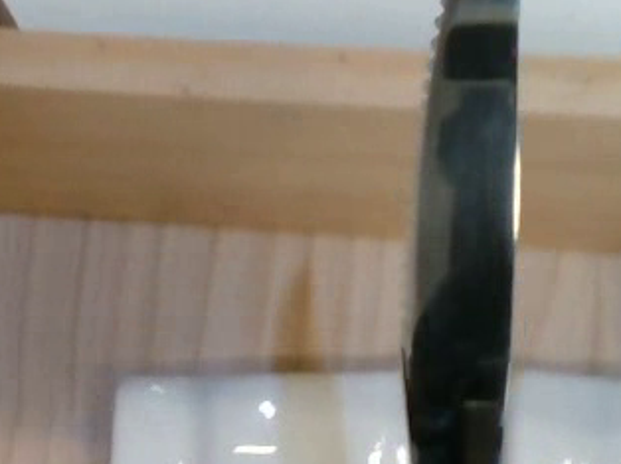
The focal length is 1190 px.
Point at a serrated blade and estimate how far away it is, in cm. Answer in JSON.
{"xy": [469, 160], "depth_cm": 15.1}
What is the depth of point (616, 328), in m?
0.364
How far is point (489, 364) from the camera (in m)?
0.161
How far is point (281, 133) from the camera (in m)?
0.318
